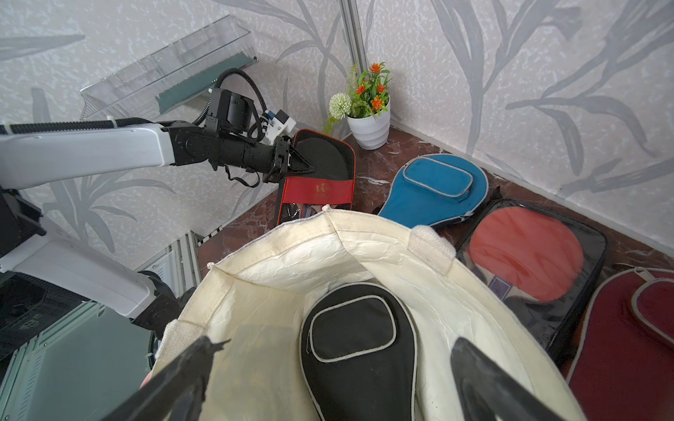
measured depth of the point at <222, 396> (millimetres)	291
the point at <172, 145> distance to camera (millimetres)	358
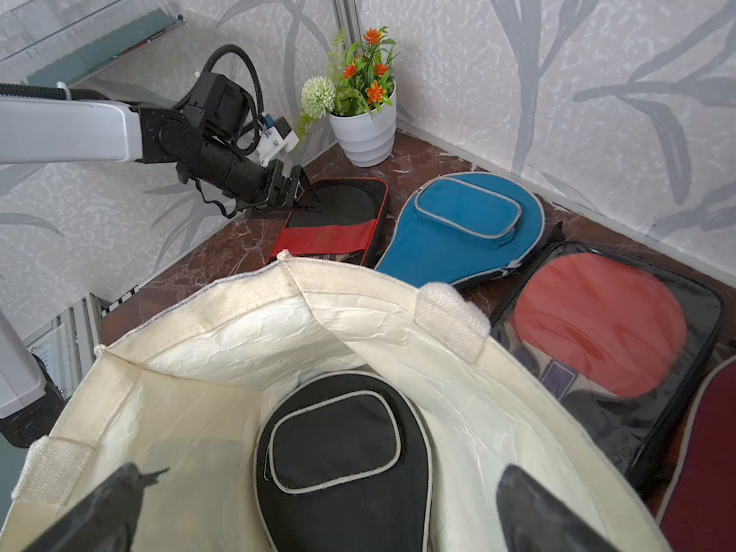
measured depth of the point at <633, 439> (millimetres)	368
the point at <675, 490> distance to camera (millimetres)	338
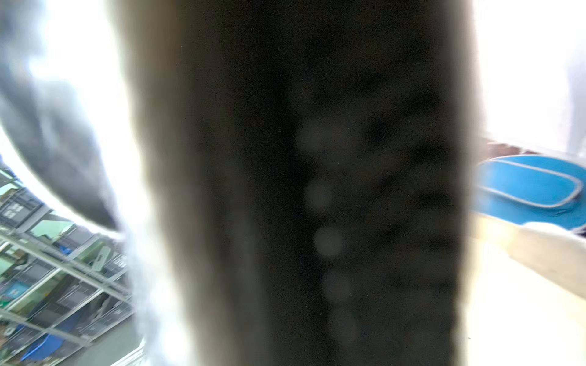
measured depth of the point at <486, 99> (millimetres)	515
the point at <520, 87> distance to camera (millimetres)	439
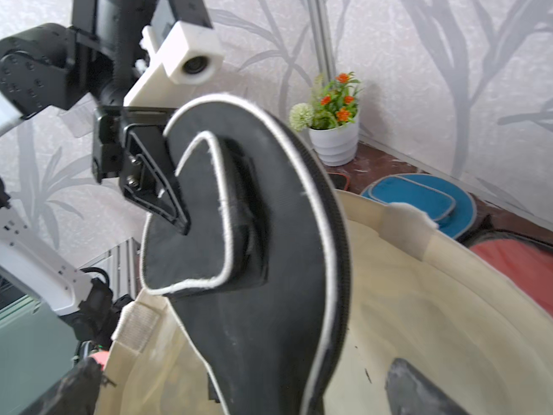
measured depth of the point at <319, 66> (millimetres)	836
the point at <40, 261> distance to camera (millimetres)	401
